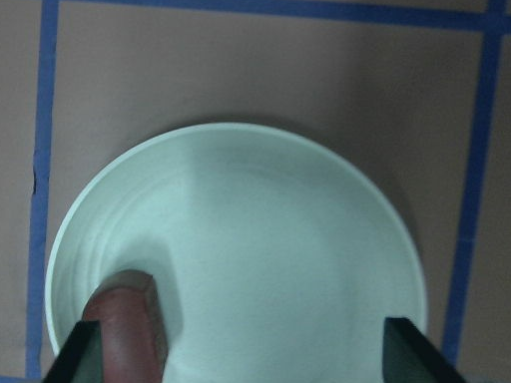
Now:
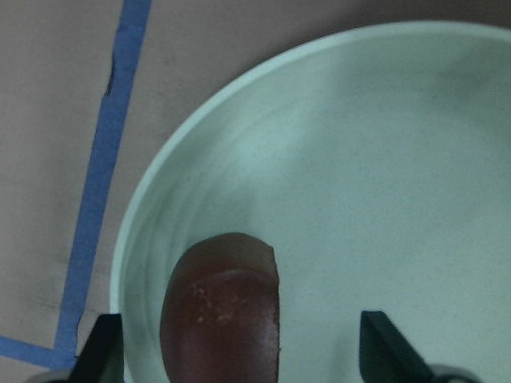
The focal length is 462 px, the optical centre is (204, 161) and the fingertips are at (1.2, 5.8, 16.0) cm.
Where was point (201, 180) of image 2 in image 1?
[99, 238]
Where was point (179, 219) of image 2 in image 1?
[90, 267]
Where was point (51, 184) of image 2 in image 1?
[7, 258]
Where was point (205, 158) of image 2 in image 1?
[97, 223]
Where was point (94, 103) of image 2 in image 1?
[26, 201]
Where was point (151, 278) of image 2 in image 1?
[77, 309]
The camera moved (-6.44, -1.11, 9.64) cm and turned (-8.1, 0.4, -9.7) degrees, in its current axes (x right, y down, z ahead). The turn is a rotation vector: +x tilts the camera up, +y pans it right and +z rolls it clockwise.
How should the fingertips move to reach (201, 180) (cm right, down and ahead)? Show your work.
Match in image 1: (99, 238)
Lens distortion: small
Without the rotation = (99, 238) rotated by (8.1, -0.4, 9.7) degrees = (91, 154)
Disparity in x = 91 - 201 = -110 px
Pixels from centre = 91 - 204 = -113 px
Depth = (focal length · move right - pixels from centre · move ahead) / disparity = (462 · (-6.44) - (-113) · 9.64) / (-110) = (-2975.28 - (-1089.32)) / (-110) = -1885.96 / (-110) = 17.1 cm
Right of the camera = (x - centre x) · depth / focal length = (201 - 204) · 17.1 / 462 = -0.1 cm
Down from the camera = (y - centre y) · depth / focal length = (180 - 161) · 17.1 / 462 = 0.7 cm
Offset = (right, down, depth) - fingertips = (-0.1, 0.7, 17.1) - (1.2, 5.8, 16.0) = (-1.3, -5.1, 1.1) cm
Would the fingertips close on that exact spot? no
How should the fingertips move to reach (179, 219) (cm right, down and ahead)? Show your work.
Match in image 1: (90, 267)
Lens distortion: small
Without the rotation = (90, 267) rotated by (8.1, -0.4, 9.7) degrees = (78, 180)
Disparity in x = 78 - 179 = -101 px
Pixels from centre = 78 - 204 = -126 px
Depth = (focal length · move right - pixels from centre · move ahead) / disparity = (462 · (-6.44) - (-126) · 9.64) / (-101) = (-2975.28 - (-1214.64)) / (-101) = -1760.64 / (-101) = 17.4 cm
Right of the camera = (x - centre x) · depth / focal length = (179 - 204) · 17.4 / 462 = -0.9 cm
Down from the camera = (y - centre y) · depth / focal length = (219 - 161) · 17.4 / 462 = 2.2 cm
Offset = (right, down, depth) - fingertips = (-0.9, 2.2, 17.4) - (1.2, 5.8, 16.0) = (-2.1, -3.6, 1.4) cm
Would the fingertips close on that exact spot? no
